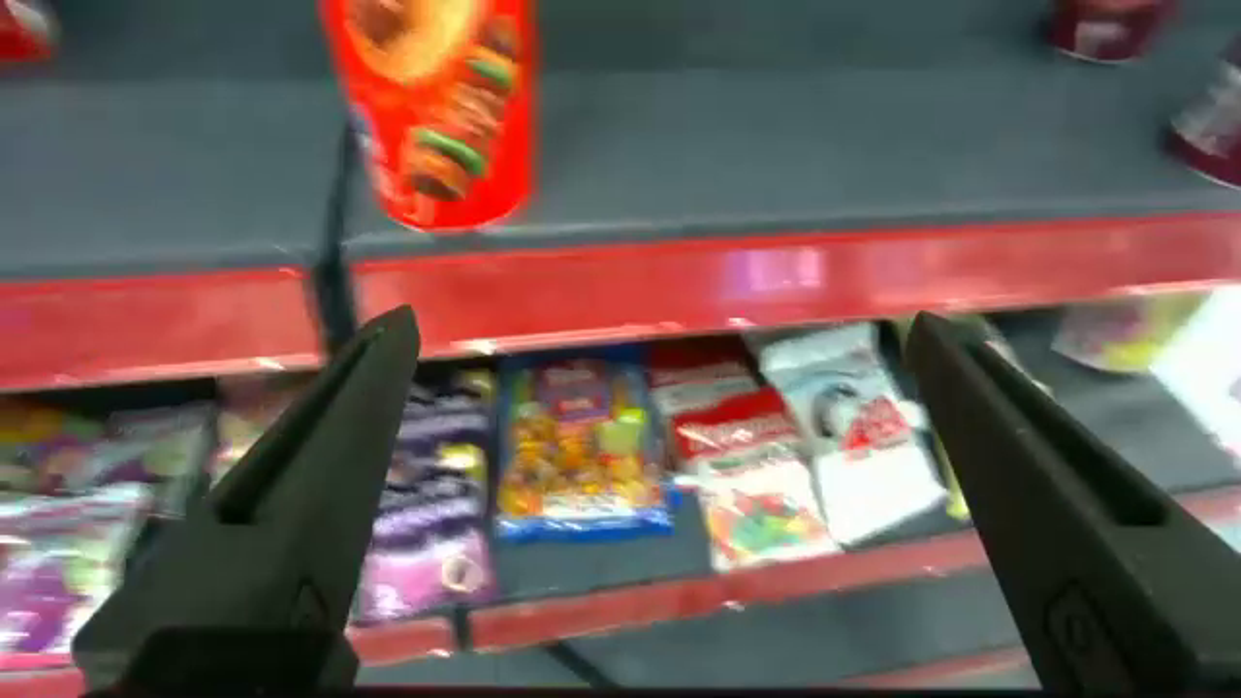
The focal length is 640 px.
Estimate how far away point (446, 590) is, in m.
0.53
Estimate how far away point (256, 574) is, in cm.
7.0
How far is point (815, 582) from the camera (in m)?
0.62
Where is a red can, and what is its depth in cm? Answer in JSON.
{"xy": [437, 97], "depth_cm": 20.4}
